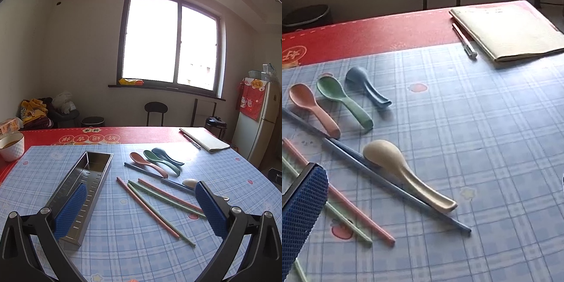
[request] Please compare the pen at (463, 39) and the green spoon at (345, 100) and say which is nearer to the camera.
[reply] The green spoon
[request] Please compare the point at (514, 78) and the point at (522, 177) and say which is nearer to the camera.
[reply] The point at (522, 177)
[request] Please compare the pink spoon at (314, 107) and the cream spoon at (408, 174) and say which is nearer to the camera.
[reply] The cream spoon
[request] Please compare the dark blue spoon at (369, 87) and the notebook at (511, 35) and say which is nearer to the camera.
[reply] The dark blue spoon
